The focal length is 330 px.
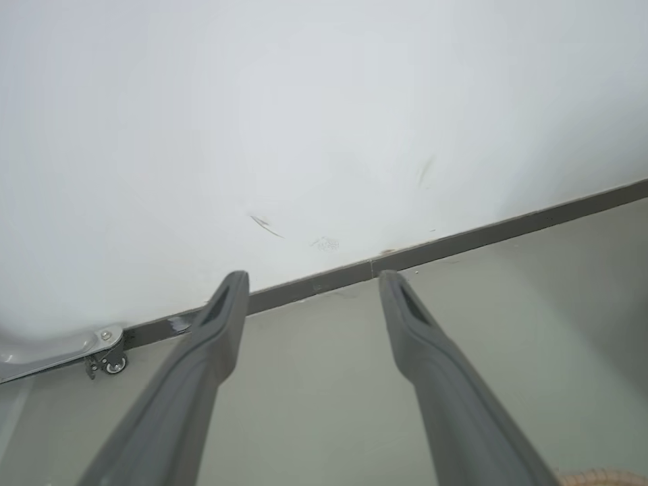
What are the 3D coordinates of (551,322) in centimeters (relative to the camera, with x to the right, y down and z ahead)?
(34.1, 12.0, 47.6)

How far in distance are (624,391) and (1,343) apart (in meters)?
0.917

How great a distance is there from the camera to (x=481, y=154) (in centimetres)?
52.1

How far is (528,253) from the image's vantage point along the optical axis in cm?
59.4

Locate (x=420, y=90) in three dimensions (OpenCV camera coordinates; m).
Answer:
(0.130, -0.206, 0.447)

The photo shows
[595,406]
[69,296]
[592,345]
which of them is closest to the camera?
[595,406]

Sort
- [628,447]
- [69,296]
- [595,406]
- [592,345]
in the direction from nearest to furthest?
[628,447] → [595,406] → [592,345] → [69,296]

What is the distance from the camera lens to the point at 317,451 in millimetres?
397

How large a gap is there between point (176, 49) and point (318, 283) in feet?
1.336

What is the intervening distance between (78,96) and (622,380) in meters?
0.757

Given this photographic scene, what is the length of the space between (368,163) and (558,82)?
305mm

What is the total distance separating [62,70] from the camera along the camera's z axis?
0.359 meters

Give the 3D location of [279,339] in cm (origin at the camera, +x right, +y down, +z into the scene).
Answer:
(-7.5, 16.5, 54.5)

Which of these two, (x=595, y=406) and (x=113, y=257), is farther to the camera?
(x=113, y=257)

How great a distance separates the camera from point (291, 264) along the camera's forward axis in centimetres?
56.8

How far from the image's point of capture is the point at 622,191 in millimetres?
630

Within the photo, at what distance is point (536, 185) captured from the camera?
0.577 m

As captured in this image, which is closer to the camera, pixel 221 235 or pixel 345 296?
pixel 221 235

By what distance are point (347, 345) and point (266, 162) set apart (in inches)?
12.04

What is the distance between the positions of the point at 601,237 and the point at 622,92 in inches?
9.77

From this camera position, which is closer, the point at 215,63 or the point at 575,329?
the point at 215,63

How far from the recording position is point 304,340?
536mm

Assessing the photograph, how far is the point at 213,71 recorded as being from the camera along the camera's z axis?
390 millimetres
